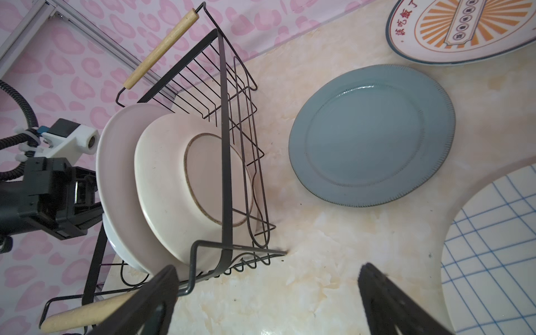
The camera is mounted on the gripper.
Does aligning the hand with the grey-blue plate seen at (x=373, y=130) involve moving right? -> yes
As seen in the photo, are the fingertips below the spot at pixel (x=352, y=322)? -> no
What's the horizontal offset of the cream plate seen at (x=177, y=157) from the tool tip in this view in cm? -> left by 10.1
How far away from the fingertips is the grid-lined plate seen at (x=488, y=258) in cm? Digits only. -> 24.0
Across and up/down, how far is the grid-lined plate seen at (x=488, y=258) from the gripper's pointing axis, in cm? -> right by 22.1, then down by 6.9
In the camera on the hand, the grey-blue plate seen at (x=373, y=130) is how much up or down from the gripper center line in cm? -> up by 0.7
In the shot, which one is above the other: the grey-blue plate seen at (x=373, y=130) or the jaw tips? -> the grey-blue plate seen at (x=373, y=130)
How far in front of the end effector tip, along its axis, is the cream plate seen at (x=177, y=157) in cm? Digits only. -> 14.0
